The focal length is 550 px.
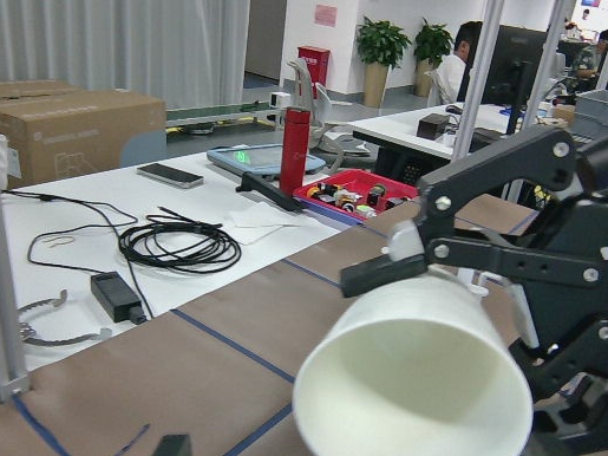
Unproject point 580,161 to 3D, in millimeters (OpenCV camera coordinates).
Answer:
(122, -30, 239)

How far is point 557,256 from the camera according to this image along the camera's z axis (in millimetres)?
217

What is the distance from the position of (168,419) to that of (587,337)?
1.518ft

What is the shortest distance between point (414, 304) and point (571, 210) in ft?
0.264

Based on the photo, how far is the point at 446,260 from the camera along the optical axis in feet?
0.727

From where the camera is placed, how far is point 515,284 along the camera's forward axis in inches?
8.84

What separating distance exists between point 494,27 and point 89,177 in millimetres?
1029

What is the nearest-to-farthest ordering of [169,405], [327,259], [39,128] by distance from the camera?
1. [169,405]
2. [327,259]
3. [39,128]

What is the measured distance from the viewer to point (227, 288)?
0.830m

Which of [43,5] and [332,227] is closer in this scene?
[332,227]

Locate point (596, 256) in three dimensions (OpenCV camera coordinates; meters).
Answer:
(0.120, 0.012, 0.221)

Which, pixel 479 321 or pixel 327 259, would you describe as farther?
pixel 327 259

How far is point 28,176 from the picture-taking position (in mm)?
2736

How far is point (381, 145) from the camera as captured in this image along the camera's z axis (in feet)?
7.253

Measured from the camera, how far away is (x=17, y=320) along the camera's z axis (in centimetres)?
54.6

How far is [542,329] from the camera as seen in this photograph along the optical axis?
0.753 ft

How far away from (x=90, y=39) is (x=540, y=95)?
2.965m

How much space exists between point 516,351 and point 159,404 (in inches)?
17.86

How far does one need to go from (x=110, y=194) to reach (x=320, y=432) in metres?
1.188

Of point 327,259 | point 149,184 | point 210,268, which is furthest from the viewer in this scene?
point 149,184

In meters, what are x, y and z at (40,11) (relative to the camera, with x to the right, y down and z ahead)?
(-1.576, -1.298, 3.376)

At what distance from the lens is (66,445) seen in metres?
0.527
